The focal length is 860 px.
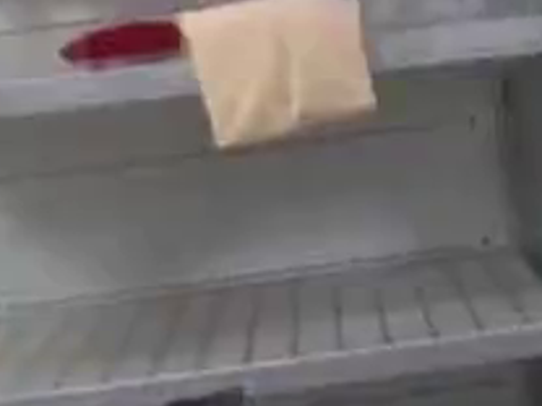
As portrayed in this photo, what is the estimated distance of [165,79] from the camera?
0.991 metres

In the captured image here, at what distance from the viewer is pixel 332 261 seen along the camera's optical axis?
4.527 feet

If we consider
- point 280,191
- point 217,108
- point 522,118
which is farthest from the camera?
point 280,191

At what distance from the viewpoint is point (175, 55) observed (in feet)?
3.443

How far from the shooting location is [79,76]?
1002mm

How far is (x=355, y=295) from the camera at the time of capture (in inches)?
48.64

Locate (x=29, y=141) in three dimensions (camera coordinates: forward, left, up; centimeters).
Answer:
(137.4, 36.6, 9.5)

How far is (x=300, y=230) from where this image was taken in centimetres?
137.6

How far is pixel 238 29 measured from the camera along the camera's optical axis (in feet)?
3.198

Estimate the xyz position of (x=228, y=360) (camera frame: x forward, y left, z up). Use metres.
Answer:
(1.050, 0.048, -0.189)

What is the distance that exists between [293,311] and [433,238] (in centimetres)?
29.5

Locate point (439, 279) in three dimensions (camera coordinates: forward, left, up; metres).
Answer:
(1.245, -0.248, -0.113)

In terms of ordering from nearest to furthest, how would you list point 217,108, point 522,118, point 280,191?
point 217,108, point 522,118, point 280,191

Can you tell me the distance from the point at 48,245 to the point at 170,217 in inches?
7.74

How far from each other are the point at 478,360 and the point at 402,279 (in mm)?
280

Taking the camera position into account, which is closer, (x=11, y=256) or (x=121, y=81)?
(x=121, y=81)

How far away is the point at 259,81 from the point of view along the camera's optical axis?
975 mm

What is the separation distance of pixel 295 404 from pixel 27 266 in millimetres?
476

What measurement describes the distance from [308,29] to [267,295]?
1.551 ft

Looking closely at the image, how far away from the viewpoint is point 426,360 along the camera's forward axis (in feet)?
3.307

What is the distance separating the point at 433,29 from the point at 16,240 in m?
0.768
